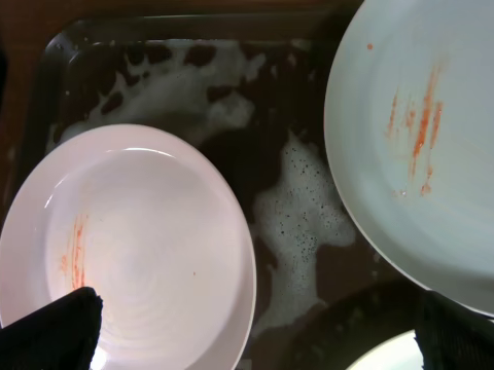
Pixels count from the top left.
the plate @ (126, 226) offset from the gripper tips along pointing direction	122 millimeters.
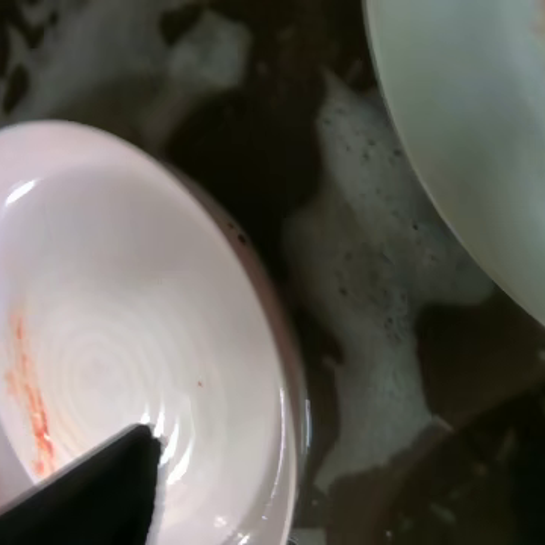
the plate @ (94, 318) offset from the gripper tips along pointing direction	87 millimeters.
